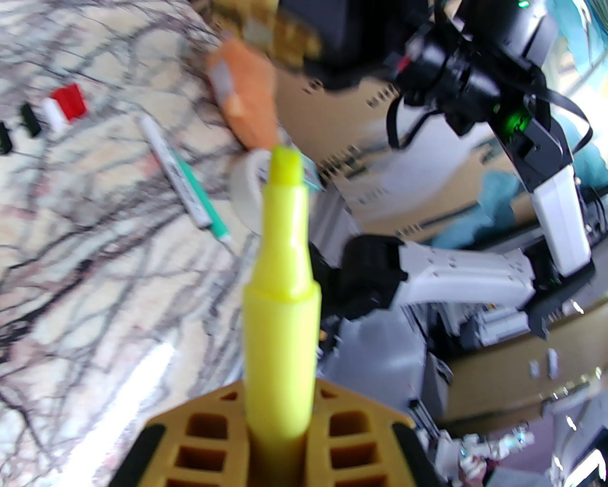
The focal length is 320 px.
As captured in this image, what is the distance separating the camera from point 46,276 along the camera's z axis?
0.633 ft

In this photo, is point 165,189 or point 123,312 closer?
point 123,312

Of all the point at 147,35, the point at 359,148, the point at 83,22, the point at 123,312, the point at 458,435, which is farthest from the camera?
the point at 458,435

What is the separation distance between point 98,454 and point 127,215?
217 mm

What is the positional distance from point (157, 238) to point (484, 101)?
30.3 centimetres

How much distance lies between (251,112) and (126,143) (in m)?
0.18

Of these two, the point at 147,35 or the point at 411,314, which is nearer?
the point at 147,35

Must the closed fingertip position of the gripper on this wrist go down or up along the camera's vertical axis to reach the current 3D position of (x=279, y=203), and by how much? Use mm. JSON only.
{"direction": "up", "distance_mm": 51}

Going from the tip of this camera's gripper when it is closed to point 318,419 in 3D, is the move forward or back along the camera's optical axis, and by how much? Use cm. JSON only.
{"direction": "back", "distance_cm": 2.7}

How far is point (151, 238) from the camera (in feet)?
0.94

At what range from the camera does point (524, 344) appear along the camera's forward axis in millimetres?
2260

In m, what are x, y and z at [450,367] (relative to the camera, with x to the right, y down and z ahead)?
(1.815, 1.401, 2.708)

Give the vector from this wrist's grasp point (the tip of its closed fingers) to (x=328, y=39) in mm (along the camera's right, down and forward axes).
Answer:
(29, -134, 30)

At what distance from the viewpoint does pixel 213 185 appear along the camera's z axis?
0.38m

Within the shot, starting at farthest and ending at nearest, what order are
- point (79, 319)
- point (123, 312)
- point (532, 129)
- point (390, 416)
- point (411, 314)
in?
point (411, 314) > point (123, 312) > point (79, 319) > point (532, 129) > point (390, 416)

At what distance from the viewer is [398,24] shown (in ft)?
0.37

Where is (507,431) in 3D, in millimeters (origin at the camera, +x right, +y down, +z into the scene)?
(2286, 1959, 1928)

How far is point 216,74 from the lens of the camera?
394mm

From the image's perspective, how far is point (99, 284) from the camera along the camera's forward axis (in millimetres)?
229

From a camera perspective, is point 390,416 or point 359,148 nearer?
point 390,416

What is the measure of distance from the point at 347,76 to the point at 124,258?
0.23 metres

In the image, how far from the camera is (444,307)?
1.09 meters

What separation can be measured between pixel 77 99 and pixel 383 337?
0.66 meters

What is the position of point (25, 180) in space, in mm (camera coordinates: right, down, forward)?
(-210, -45, 195)

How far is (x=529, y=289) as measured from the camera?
29.4cm

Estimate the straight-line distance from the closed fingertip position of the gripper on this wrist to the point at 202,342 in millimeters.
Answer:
217

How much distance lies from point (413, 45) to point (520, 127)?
11.3 cm
